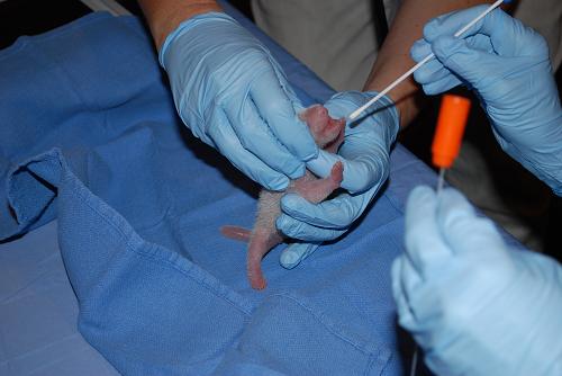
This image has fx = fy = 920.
Query: The pink newborn panda cub less wide than 78 millimeters?
Result: yes
Query: The blue latex glove near x=236, y=98 less wide than 200 millimeters?
Result: yes
Query: In the actual world, the pink newborn panda cub near x=299, y=186 is how far from the blue latex glove near x=236, y=98? I need it in mm. Digits only.
Result: 89
Query: How long is the pink newborn panda cub at its longest point? I need it in mm. Digits only.
Result: 152
Query: What's the depth of the pink newborn panda cub in this frame? I need it in mm. Digits only.
Result: 760
Query: How far from the camera would you say the blue latex glove near x=236, y=98 is? I need it in mm. Digits only.
Result: 754
